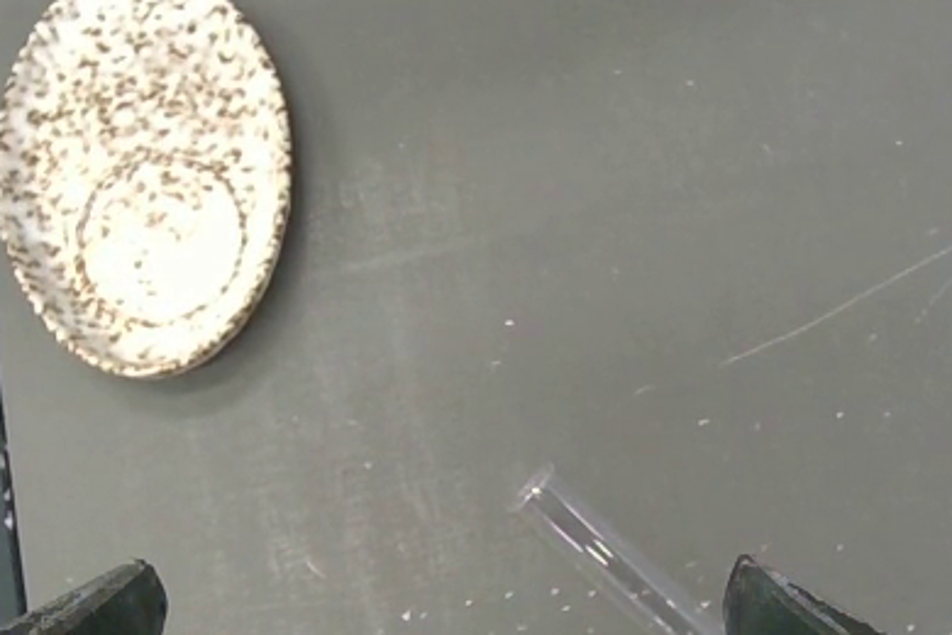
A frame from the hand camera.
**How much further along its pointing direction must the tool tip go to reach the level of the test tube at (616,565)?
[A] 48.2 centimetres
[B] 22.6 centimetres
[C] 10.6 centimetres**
C

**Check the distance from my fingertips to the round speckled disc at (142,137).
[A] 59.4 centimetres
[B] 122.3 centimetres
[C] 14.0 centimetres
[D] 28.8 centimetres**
D

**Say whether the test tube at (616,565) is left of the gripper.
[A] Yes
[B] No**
B

